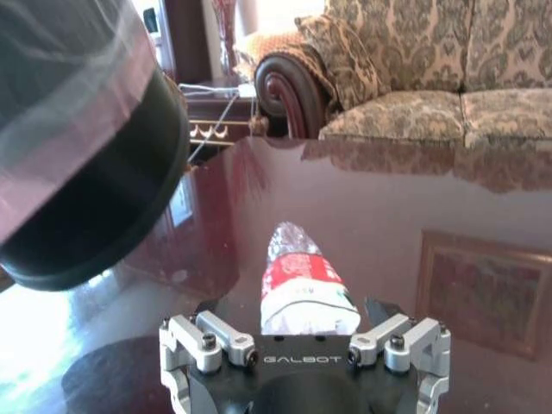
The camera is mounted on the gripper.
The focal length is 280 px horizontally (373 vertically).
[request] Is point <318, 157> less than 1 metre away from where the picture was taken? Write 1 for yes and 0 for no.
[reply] 1
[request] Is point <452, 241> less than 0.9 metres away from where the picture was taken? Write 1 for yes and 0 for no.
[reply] 1
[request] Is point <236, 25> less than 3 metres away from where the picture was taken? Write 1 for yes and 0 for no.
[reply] 1
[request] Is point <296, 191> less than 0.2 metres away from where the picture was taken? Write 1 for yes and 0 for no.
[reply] 0
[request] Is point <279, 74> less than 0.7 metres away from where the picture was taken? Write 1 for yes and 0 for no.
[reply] 0
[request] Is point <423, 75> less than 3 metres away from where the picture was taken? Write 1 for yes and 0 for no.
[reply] 1
